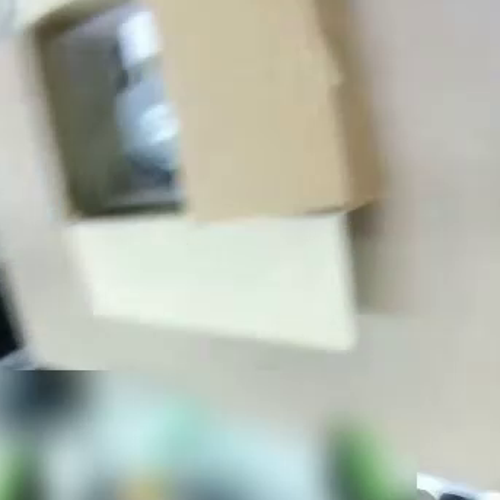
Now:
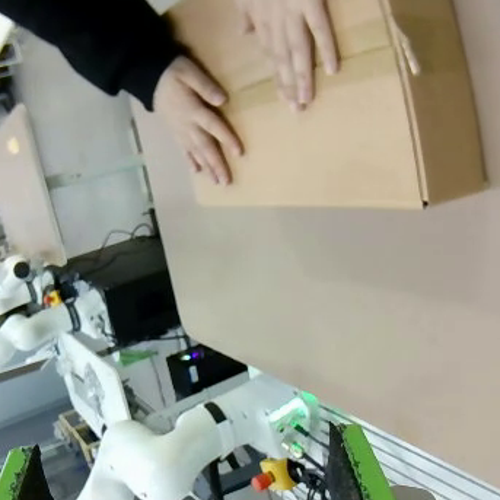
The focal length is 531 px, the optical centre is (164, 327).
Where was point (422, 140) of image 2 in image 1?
[343, 145]
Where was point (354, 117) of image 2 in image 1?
[271, 123]
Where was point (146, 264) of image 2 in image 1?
out of view
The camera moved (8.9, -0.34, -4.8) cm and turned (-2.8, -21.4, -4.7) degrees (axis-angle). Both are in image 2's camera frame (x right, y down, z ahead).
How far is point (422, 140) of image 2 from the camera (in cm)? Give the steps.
Match in image 1: (343, 145)
Lens distortion: too large to triangulate
Estimated depth ~ 34.2 cm
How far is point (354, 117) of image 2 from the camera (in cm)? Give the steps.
Match in image 1: (271, 123)
Lens distortion: too large to triangulate
Estimated depth ~ 38.1 cm
